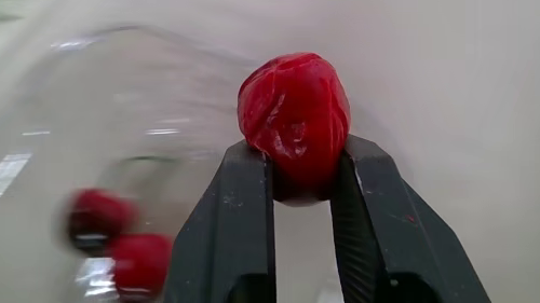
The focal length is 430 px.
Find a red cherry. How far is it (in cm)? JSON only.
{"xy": [98, 218], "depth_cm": 20.2}
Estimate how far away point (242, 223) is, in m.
0.064
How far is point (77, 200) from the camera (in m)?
0.207
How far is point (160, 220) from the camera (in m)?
0.203
